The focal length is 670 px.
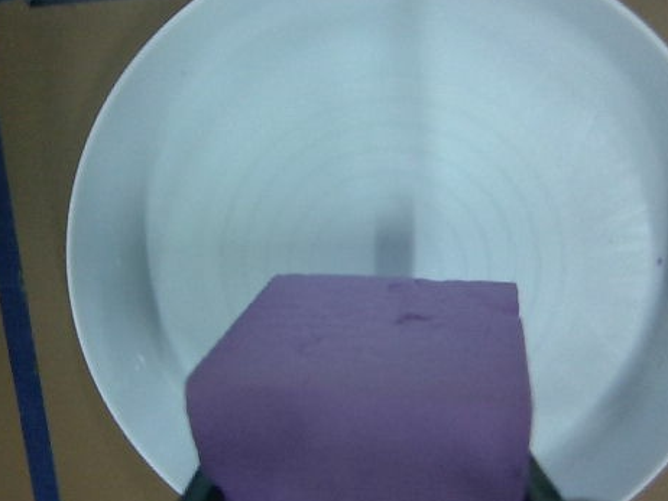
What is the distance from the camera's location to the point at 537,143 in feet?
0.618

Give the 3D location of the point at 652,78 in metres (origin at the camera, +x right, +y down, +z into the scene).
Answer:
(0.082, -0.044, 0.173)

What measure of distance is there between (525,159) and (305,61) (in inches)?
2.68

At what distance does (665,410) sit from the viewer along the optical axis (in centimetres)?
19.4

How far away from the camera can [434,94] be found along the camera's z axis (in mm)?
188

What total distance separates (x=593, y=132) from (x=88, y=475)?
20.0cm

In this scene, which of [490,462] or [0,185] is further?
[0,185]

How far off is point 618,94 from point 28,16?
17.1 cm

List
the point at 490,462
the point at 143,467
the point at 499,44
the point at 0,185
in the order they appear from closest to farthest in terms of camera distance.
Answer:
the point at 490,462, the point at 499,44, the point at 0,185, the point at 143,467

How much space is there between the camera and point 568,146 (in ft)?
0.616

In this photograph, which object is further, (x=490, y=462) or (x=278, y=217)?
(x=278, y=217)

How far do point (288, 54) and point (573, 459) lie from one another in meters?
0.147

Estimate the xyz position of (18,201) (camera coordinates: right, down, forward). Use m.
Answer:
(-0.101, -0.016, 0.211)

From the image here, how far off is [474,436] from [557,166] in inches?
3.90

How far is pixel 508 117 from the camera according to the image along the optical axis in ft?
0.614

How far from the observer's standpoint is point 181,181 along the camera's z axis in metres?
0.199

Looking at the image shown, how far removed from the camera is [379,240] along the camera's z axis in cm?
20.1

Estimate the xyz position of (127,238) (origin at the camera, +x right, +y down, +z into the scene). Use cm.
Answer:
(-6.3, -0.4, 20.1)

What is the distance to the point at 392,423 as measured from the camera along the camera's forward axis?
11.9 cm

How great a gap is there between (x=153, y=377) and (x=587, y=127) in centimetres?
14.9

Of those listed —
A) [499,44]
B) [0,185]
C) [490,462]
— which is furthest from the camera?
[0,185]

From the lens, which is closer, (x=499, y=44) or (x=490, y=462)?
(x=490, y=462)

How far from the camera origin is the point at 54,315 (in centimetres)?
22.0
